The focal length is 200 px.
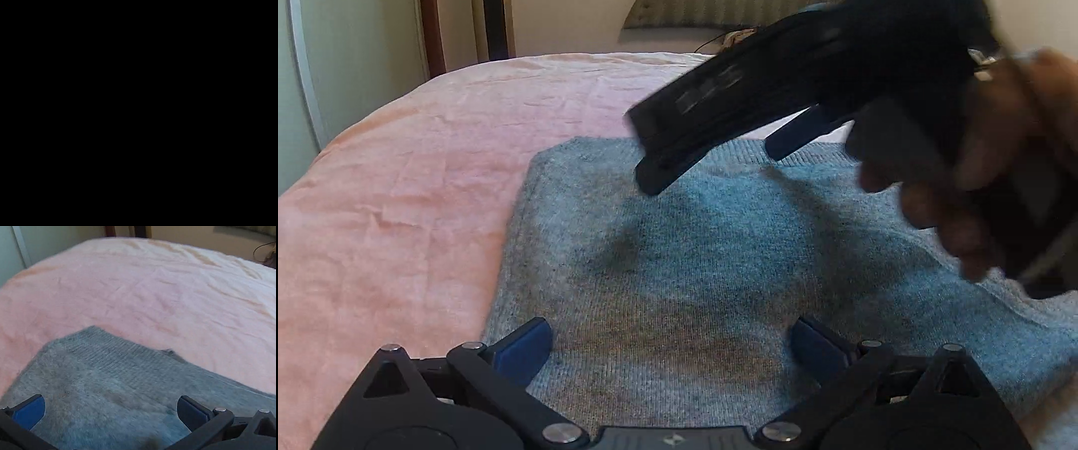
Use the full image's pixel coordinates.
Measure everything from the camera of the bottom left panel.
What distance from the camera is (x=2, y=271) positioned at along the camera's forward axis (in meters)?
0.646

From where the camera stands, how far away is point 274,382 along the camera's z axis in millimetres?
201

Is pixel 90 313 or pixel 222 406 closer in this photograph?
pixel 222 406

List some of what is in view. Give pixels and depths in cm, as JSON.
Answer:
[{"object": "pink cover", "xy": [142, 290], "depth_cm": 35.8}]

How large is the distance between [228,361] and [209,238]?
1118 millimetres

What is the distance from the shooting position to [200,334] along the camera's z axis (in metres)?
0.267

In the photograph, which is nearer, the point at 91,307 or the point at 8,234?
the point at 91,307

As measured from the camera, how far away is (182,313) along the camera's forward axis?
0.997 feet

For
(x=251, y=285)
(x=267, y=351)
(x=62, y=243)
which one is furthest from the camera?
(x=62, y=243)

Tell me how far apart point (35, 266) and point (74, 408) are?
0.475 m

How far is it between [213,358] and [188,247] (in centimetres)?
41.6

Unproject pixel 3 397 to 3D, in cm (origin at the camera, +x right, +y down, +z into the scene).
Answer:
(-15.4, 6.8, 18.8)

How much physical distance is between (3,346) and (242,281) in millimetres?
466

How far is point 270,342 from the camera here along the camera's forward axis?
250 mm

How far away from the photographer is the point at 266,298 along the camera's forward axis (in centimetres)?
32.9

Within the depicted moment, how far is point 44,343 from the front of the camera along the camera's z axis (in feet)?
0.872

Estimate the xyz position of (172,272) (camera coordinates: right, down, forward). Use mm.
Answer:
(75, -141, 411)

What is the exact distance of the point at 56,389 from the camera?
19.3 cm
